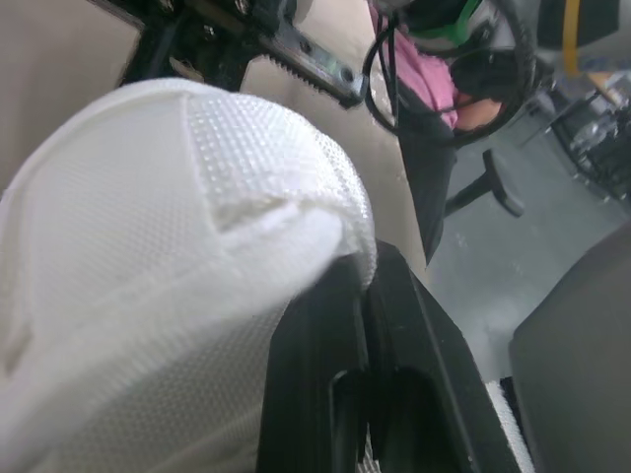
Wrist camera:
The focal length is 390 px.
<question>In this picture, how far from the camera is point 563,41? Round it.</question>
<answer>0.24 m</answer>
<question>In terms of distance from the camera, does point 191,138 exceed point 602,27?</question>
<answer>nope</answer>
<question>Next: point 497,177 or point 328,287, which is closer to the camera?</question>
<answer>point 328,287</answer>
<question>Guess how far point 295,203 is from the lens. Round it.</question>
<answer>0.07 m</answer>
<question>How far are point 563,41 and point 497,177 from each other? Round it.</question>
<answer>0.77 m</answer>
